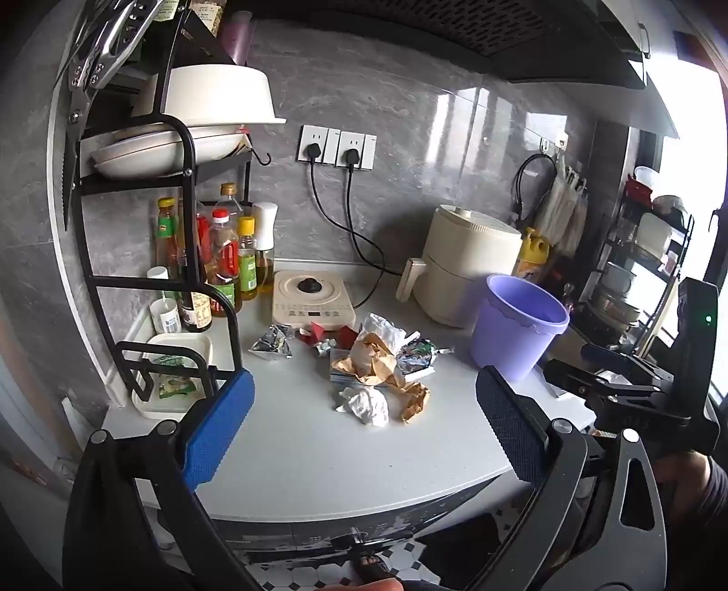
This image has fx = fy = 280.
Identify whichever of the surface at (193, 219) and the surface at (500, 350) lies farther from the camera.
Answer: surface at (500, 350)
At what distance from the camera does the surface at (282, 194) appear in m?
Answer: 0.616
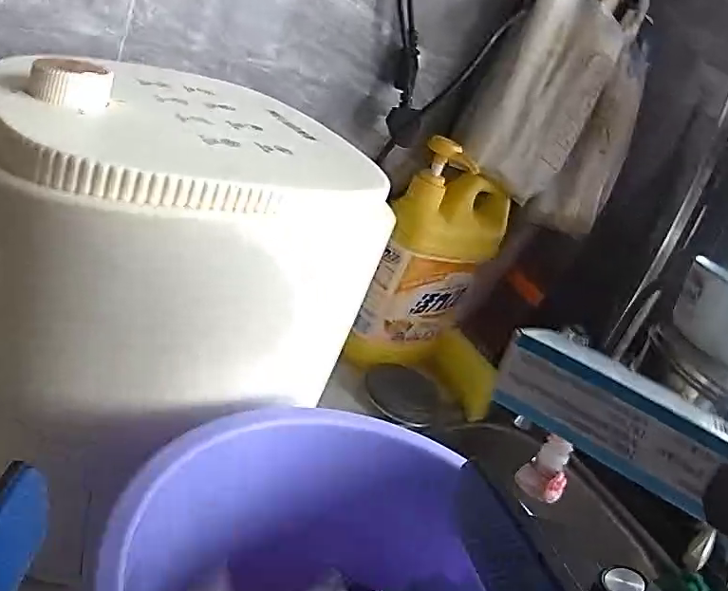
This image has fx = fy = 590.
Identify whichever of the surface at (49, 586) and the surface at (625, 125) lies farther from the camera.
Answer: surface at (625, 125)
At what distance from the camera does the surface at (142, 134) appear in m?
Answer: 0.209
